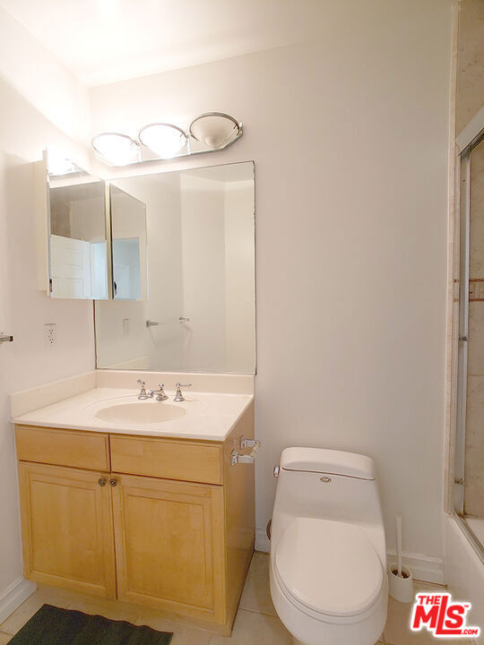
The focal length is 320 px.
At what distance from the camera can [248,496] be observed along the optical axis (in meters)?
1.53

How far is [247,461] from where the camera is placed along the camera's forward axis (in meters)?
1.25

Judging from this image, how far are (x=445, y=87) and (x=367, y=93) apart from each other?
321 mm

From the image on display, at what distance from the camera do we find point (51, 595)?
141 centimetres

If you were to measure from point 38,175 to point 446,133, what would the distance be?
5.97 feet

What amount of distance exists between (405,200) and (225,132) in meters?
0.92

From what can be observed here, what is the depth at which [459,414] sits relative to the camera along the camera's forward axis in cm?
138

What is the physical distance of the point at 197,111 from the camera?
65.1 inches

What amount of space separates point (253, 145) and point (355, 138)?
488 millimetres

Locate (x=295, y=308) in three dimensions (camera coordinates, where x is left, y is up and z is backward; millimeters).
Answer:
(-266, 69, -1576)

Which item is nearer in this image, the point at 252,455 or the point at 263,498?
the point at 252,455

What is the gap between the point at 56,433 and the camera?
1293 mm

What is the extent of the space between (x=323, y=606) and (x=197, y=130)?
1.95 m

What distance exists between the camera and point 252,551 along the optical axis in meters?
1.62

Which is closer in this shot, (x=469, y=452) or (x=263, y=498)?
(x=469, y=452)

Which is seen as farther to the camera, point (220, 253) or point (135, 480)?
point (220, 253)

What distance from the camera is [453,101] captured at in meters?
1.36

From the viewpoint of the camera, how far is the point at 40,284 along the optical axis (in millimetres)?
1452

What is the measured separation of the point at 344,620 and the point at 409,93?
6.55ft

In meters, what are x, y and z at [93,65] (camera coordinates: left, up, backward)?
(0.78, 1.34, -1.66)

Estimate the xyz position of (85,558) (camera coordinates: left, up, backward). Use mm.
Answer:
(642, -970, -1300)
